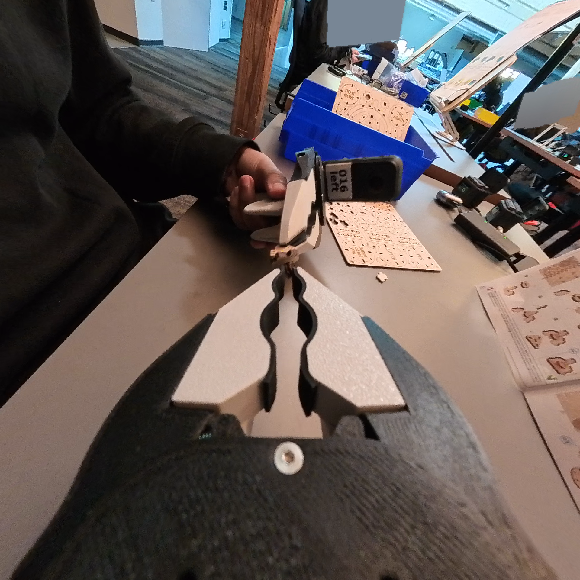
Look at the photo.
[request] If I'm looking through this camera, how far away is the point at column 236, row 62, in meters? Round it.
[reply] ~4.01 m.
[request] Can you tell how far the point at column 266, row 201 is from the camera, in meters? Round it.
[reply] ~0.22 m.
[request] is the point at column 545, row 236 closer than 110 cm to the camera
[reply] No.
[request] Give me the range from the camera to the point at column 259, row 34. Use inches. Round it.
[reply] ~56 in.
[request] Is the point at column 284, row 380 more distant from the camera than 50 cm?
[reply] No.
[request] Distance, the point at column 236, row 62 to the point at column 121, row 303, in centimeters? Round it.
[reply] ~540 cm.
